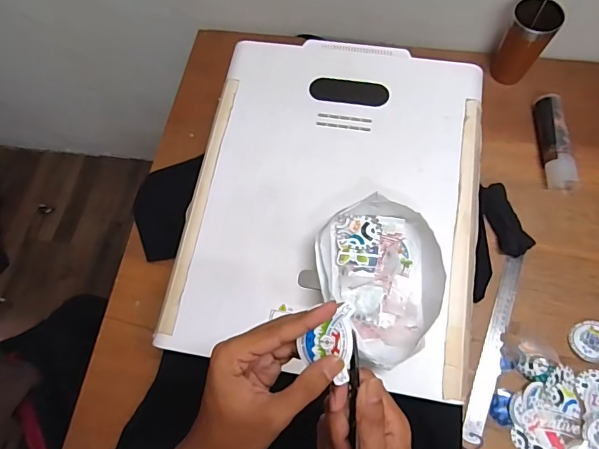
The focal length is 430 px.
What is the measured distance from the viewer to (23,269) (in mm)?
1638

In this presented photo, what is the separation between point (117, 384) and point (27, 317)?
1.110m

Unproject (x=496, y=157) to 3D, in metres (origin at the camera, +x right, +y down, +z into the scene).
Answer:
(0.369, -0.125, 0.798)

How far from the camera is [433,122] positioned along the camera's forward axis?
0.636 meters

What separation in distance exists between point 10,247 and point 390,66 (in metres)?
1.638

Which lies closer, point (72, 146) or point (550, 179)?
point (550, 179)

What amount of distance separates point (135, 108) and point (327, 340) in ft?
5.431

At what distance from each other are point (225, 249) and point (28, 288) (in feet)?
4.522

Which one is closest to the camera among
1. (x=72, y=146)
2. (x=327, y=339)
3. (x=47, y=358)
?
(x=327, y=339)

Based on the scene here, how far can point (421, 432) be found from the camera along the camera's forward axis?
0.609 metres

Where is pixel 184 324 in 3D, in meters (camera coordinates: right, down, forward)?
(-0.152, 0.133, 0.566)

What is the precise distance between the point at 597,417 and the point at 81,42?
185.5 centimetres

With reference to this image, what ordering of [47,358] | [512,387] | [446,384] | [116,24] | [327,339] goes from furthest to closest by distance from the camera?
[116,24], [47,358], [512,387], [446,384], [327,339]

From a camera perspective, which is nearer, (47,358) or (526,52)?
(526,52)

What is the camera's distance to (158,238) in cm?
77.4

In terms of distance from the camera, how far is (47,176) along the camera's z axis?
1.773 m

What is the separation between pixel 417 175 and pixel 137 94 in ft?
4.757

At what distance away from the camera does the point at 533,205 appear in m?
0.757

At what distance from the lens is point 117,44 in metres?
1.623

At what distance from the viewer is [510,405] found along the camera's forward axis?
65.6cm

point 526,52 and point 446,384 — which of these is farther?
point 526,52

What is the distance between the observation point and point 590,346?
2.190 feet

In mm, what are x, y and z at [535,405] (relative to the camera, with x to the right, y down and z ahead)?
(355, 273, 644)
